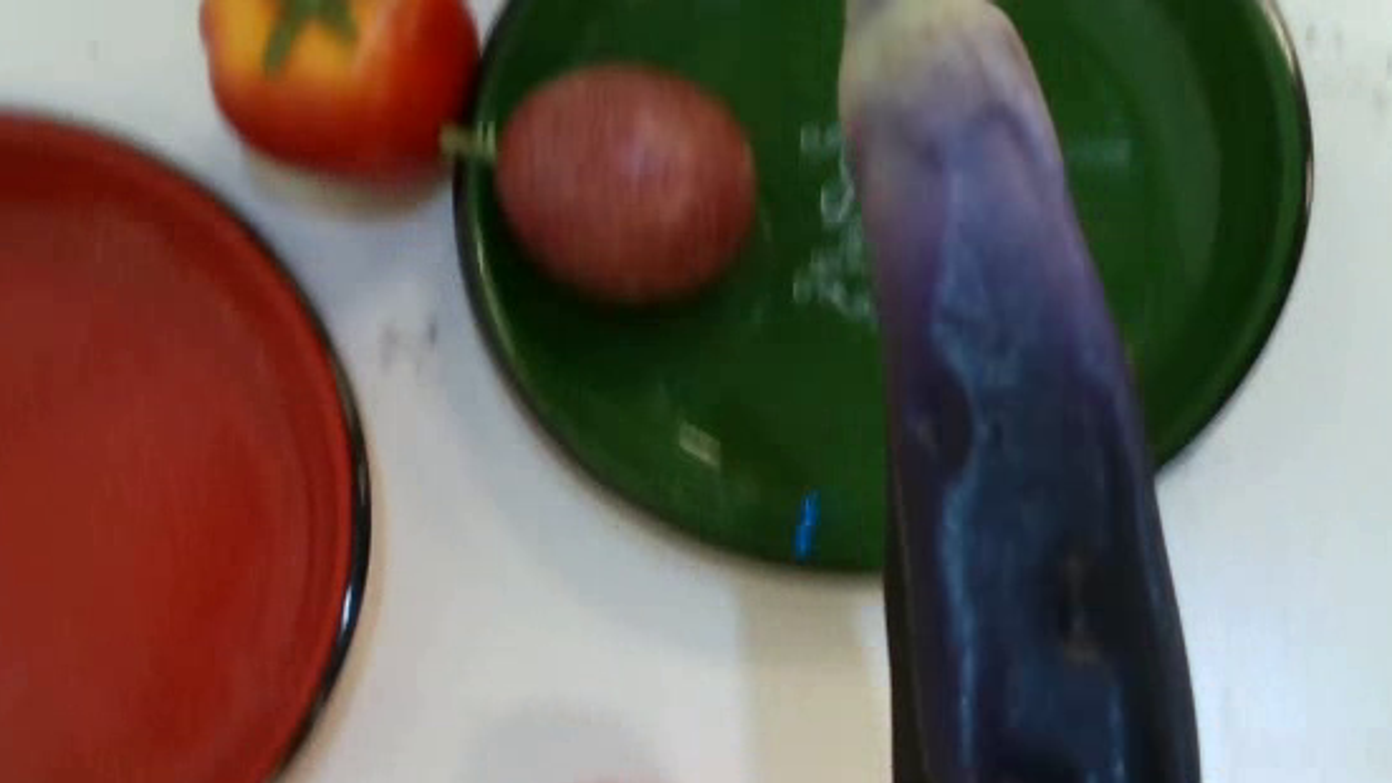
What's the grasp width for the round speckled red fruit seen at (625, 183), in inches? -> Roughly 2.6 inches.
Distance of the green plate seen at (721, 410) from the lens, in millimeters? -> Roughly 431 millimeters.
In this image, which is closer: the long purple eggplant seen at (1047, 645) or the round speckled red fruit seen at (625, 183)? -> The long purple eggplant.
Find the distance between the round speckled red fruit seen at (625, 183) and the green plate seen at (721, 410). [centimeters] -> Roughly 7.2 centimeters.
